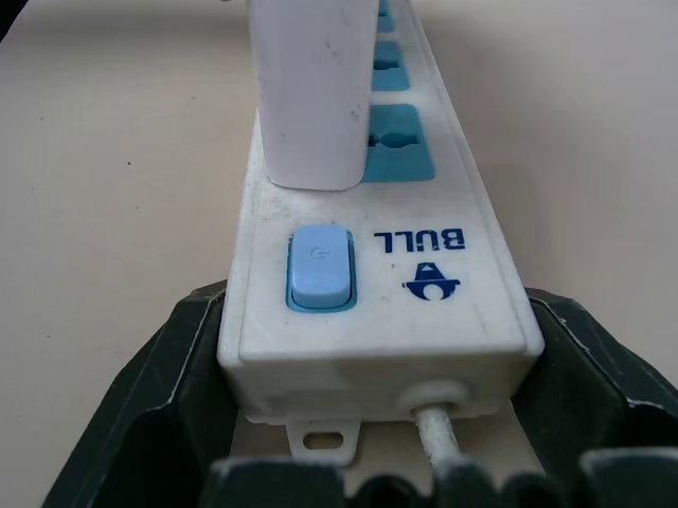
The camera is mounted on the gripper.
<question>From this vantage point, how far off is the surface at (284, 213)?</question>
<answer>Roughly 8.8 cm.</answer>
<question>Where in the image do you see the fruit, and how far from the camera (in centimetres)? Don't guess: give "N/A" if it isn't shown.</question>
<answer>N/A</answer>
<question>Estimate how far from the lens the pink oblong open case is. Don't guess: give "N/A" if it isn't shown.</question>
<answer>N/A</answer>
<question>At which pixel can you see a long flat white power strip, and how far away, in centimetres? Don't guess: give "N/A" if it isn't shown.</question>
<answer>(424, 275), 7.8 cm</answer>
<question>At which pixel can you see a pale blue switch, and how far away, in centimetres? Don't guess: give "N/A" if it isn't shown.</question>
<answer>(317, 267), 7.5 cm</answer>
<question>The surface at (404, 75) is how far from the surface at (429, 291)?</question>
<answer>About 8.1 cm.</answer>
